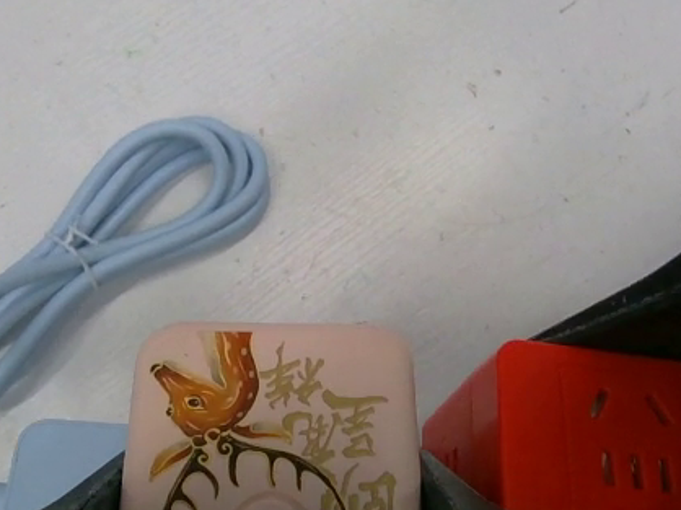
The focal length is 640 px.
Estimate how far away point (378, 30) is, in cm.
29.0
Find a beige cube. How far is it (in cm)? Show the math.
Location: (269, 501)
Endpoints: (124, 470), (419, 470)
Size in the image = 419 - 124 = 295 px
Actual size ≈ 5.3 cm
Depth = focal length * actual size / size in the image = 640 * 5.3 / 295 = 11.5 cm
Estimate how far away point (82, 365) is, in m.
0.278
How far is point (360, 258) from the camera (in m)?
0.286
